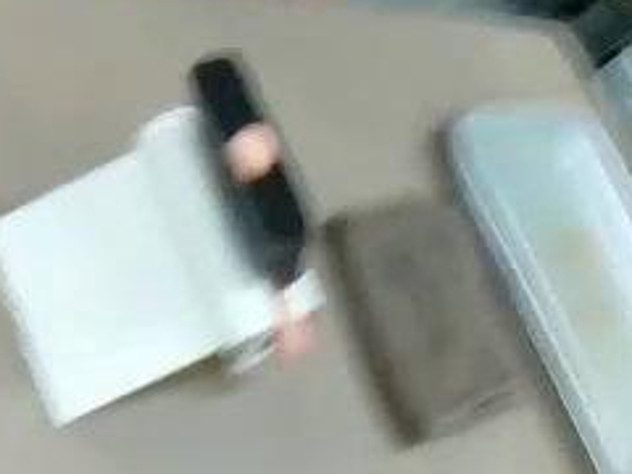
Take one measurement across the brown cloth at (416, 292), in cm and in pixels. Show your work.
True size ≈ 16.7 cm
Opposite edges: (387, 204), (461, 427)
Apparent size = √((461 − 387)² + (427 − 204)²) = 235 px
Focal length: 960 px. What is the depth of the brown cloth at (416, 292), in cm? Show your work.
Depth = focal length × true size ÷ apparent size = 960 × 16.7 ÷ 235 = 68.2 cm
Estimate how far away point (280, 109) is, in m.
0.66
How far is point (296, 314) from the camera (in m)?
0.48
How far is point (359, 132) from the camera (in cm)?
71.7
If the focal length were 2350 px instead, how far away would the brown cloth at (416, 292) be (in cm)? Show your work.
Depth = focal length × true size ÷ apparent size = 2350 × 16.7 ÷ 235 = 167.0 cm
